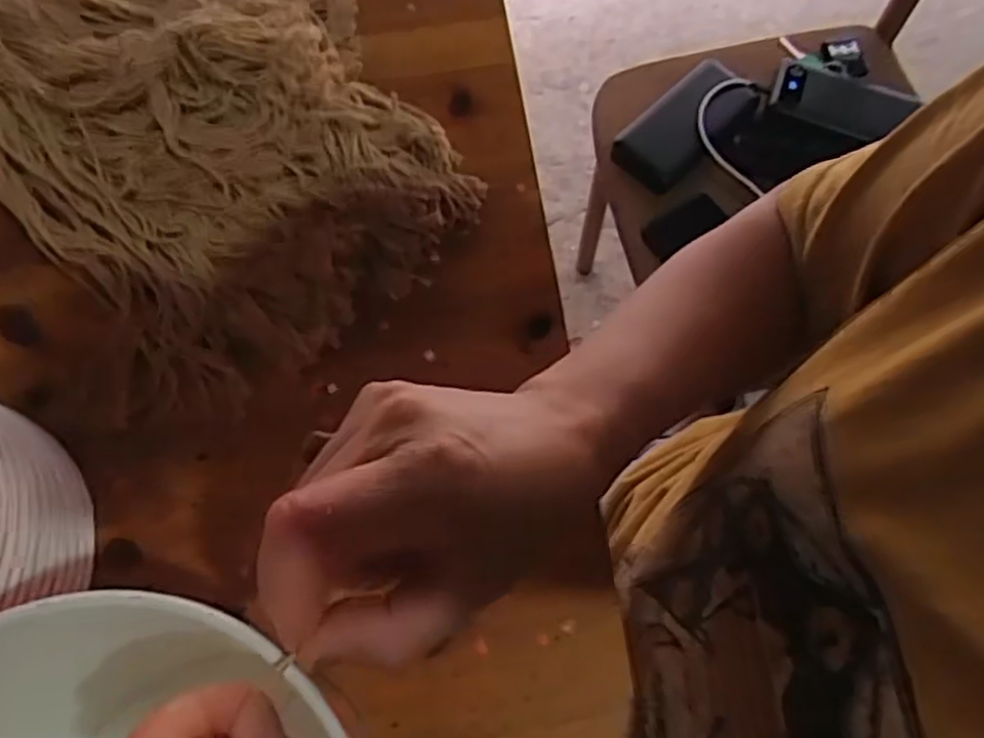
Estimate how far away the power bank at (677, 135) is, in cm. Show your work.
Opposite edges: (629, 175), (733, 72)
Real size ≈ 14.7 cm
Apparent size = sqrt((733 - 629)^2 + (175 - 72)^2) = 146 px
Focal length ≈ 780 px
Distance = focal length * real size / apparent size = 780 * 14.7 / 146 = 78.5 cm
